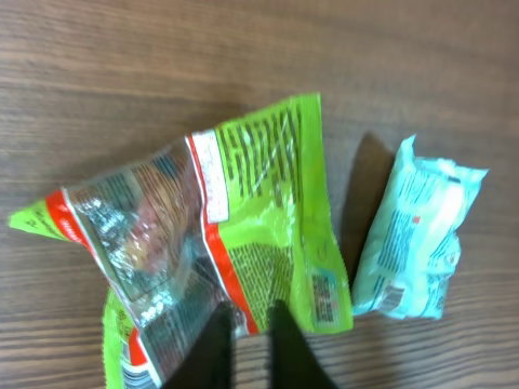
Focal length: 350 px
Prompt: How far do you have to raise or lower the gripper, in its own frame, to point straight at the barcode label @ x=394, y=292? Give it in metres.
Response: Shift 0.085 metres down.

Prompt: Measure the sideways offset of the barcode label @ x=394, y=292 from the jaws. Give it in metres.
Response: My estimate is 0.092 metres right.

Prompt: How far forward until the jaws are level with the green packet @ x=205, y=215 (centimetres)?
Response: 8.4 centimetres in the pointing direction.

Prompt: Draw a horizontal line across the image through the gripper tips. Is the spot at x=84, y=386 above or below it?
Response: In the image, the spot at x=84, y=386 is below the gripper tips.

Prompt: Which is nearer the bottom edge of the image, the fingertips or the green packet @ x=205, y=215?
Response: The fingertips are nearer the bottom of the image than the green packet @ x=205, y=215.

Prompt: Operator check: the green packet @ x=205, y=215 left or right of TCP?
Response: I'm going with left.

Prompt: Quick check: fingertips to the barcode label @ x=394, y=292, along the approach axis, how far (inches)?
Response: Approx. 4.2 inches.

